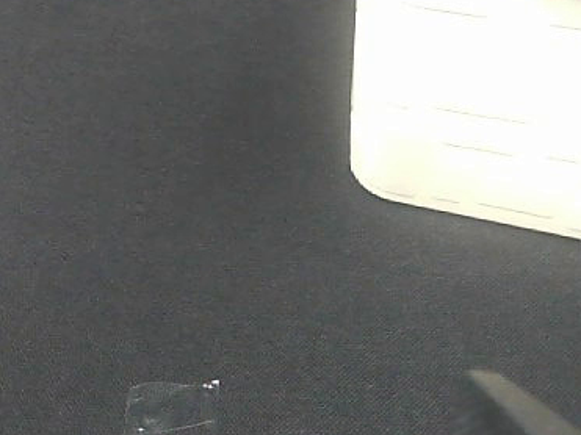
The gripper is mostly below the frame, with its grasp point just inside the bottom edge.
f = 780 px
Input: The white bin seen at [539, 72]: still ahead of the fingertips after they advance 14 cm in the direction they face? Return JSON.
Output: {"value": true}
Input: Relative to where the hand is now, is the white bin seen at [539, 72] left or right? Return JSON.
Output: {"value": "right"}
